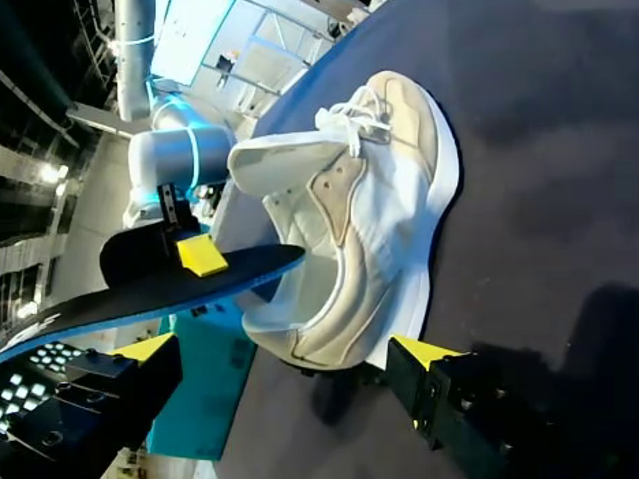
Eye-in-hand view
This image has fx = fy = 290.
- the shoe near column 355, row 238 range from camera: 17.6 centimeters
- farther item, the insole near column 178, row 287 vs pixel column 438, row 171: Pixel column 438, row 171
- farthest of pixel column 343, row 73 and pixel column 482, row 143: Pixel column 343, row 73
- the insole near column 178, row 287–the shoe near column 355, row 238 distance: 11.3 centimeters
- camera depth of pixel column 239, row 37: 296.6 centimeters
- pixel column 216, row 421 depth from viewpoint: 40.8 centimeters
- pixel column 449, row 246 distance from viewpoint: 20.7 centimeters
